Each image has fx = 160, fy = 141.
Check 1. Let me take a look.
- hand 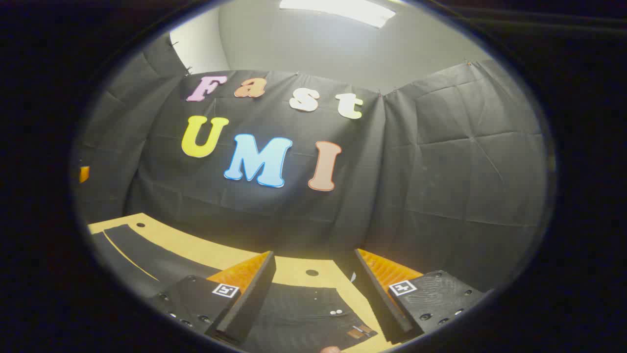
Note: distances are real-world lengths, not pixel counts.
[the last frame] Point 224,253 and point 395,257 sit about 78.8 centimetres from each other.
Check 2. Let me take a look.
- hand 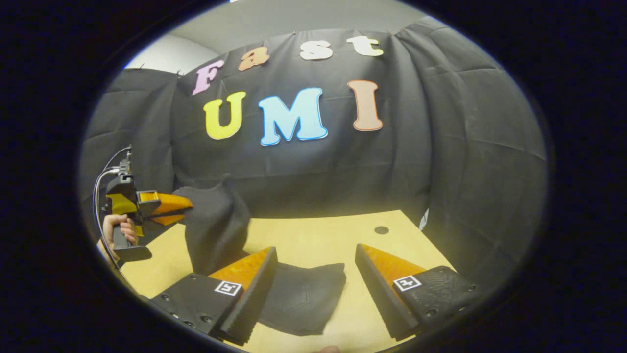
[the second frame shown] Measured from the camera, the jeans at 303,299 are 23.1 centimetres away.
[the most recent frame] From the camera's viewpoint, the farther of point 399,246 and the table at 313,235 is the table at 313,235.
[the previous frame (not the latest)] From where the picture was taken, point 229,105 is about 81.7 centimetres away.
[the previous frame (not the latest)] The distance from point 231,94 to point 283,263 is 119.6 centimetres.
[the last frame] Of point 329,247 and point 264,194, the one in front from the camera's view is point 329,247.
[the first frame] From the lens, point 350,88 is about 100.3 centimetres away.
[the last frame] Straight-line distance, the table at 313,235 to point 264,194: 40.5 centimetres.
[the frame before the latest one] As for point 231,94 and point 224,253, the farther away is point 231,94.
